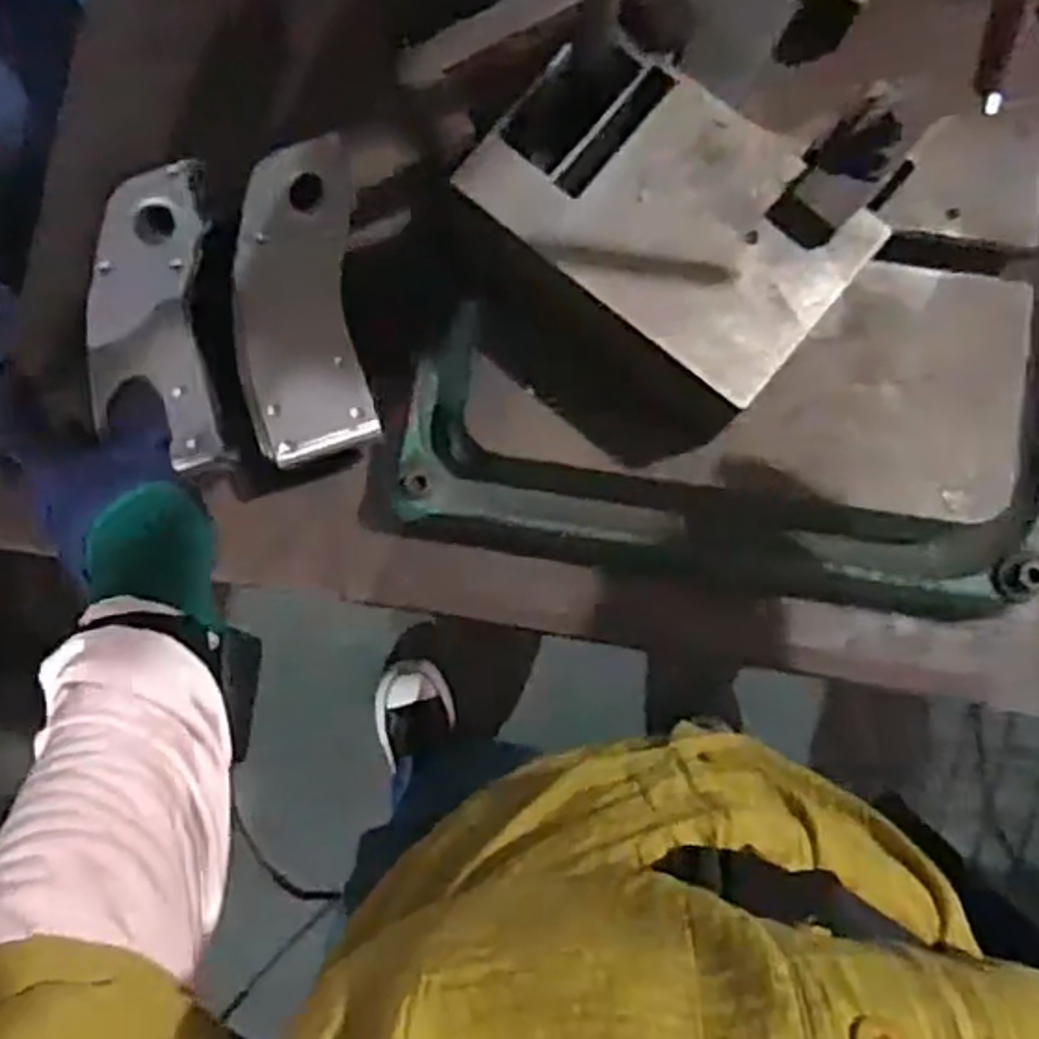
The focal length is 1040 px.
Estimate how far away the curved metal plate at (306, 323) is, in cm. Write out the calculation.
Opposite edges: (279, 149), (315, 460)
Real span ≈ 17.7 cm
Apparent span = √((315 - 279)² + (460 - 149)²) = 313 px
Depth = focal length · real span / apparent span = 1040 · 17.7 / 313 = 58.8 cm
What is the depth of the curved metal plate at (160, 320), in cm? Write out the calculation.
Opposite edges: (154, 169), (182, 473)
Real span ≈ 17.2 cm
Apparent span = √((182 - 154)² + (473 - 169)²) = 305 px
Depth = focal length · real span / apparent span = 1040 · 17.2 / 305 = 58.6 cm
